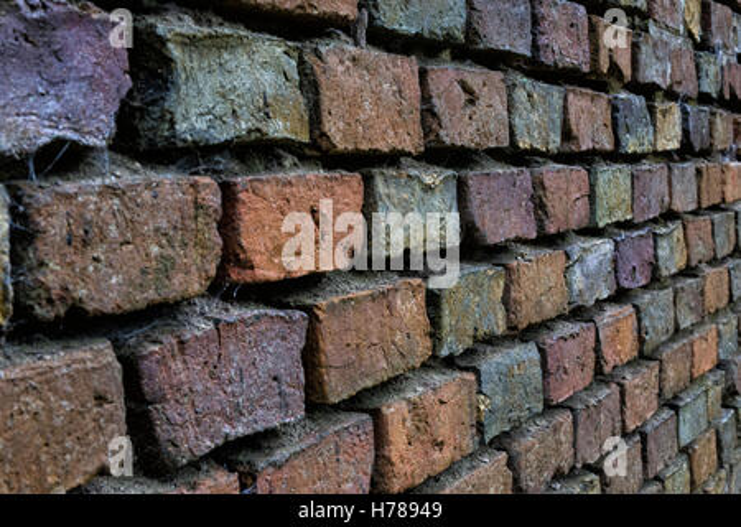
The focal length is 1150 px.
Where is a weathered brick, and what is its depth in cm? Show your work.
Position in the image: (114, 242)
Endpoints: (13, 257), (216, 228)
Apparent size = sqrt((216 - 13)**2 + (257 - 228)**2) = 205 px
Actual size ~ 11.3 cm
Depth = focal length * actual size / apparent size = 1150 * 11.3 / 205 = 63.4 cm
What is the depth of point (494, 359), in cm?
90.5
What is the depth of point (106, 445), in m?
0.634
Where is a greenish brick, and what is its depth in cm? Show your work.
Position in the image: (506, 384)
Endpoints: (503, 343), (509, 429)
Apparent size = sqrt((509 - 503)**2 + (429 - 343)**2) = 86 px
Actual size ~ 6.9 cm
Depth = focal length * actual size / apparent size = 1150 * 6.9 / 86 = 92.3 cm
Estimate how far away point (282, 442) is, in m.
0.723
